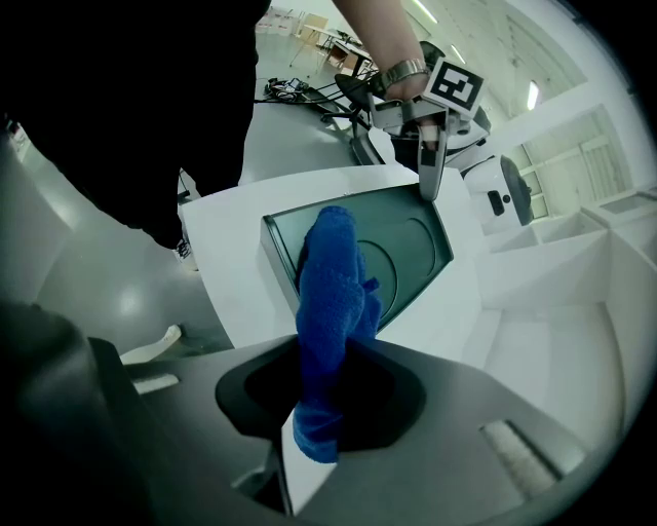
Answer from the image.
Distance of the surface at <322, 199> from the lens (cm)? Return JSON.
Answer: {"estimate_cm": 22.5}
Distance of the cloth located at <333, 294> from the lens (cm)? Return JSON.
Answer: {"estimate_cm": 8.7}
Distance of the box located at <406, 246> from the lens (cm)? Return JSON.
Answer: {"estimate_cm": 18.0}
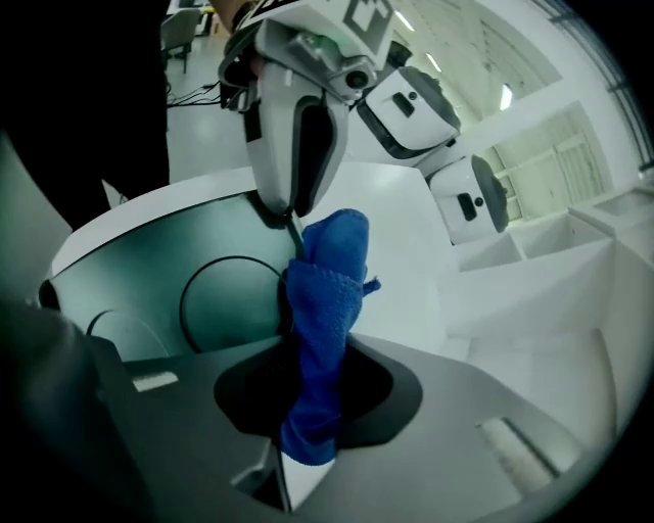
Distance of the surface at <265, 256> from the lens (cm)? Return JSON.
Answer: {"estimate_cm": 11.3}
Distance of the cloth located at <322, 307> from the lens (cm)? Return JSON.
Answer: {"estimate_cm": 8.4}
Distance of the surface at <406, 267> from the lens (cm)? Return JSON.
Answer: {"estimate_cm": 32.8}
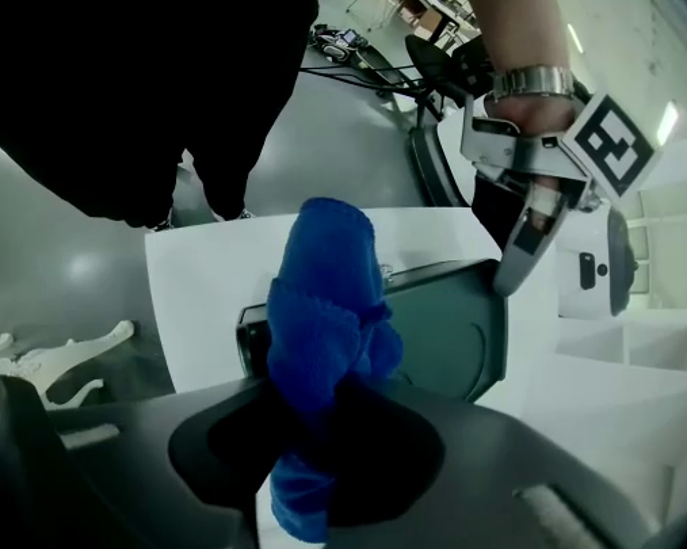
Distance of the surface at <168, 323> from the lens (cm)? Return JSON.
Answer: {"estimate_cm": 13.3}
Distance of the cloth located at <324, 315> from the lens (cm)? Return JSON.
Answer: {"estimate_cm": 8.0}
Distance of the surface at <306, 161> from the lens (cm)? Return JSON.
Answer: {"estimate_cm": 98.4}
